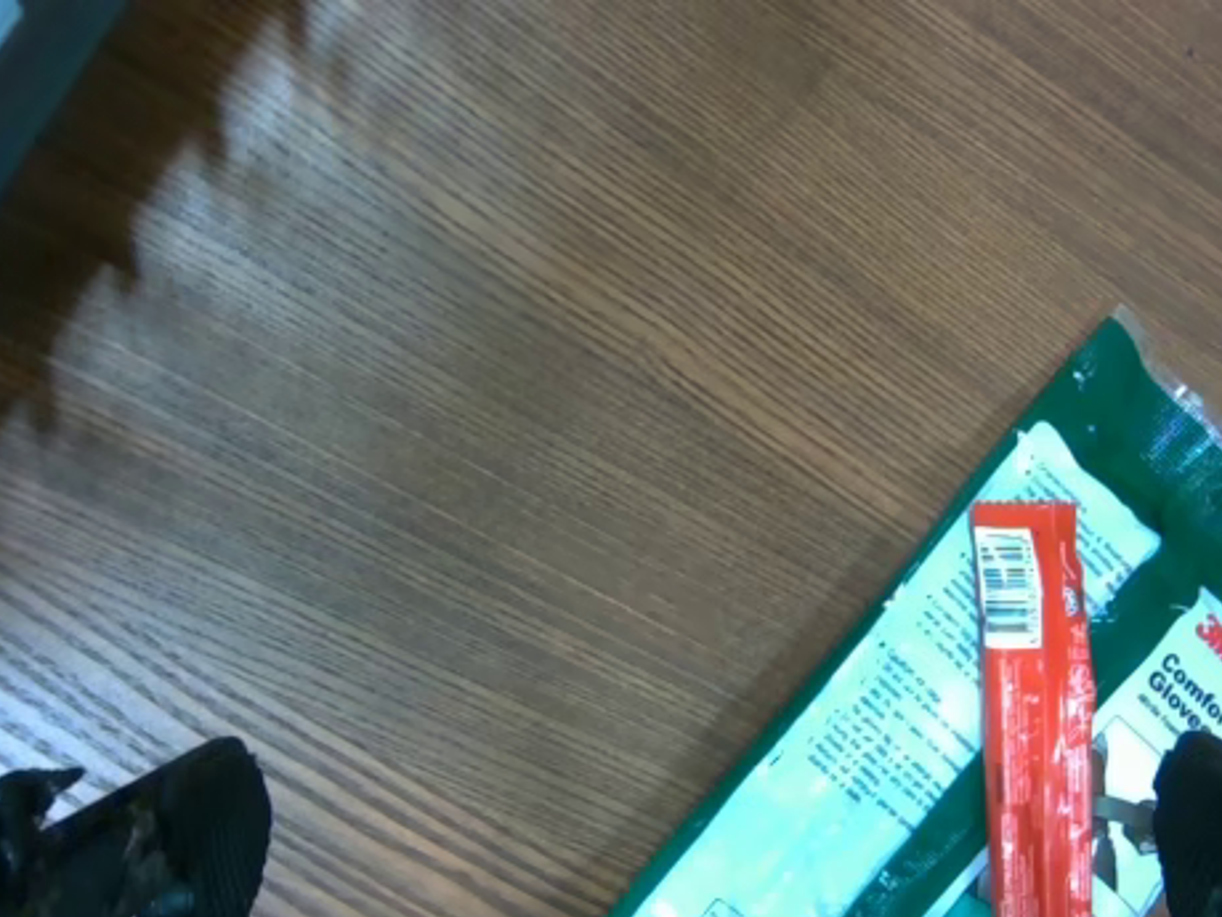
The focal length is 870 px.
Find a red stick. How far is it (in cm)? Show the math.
Pixel: (1029, 718)
Opposite edges: (985, 727), (1091, 723)
Apparent size = sqrt((1091 - 985)^2 + (727 - 723)^2) = 106 px
Real size: about 2.8 cm
Depth = focal length * real size / apparent size = 870 * 2.8 / 106 = 23.0 cm
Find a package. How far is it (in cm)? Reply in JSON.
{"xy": [875, 772], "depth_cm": 23.4}
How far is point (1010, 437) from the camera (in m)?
0.249
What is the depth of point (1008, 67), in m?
0.250
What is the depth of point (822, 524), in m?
0.241
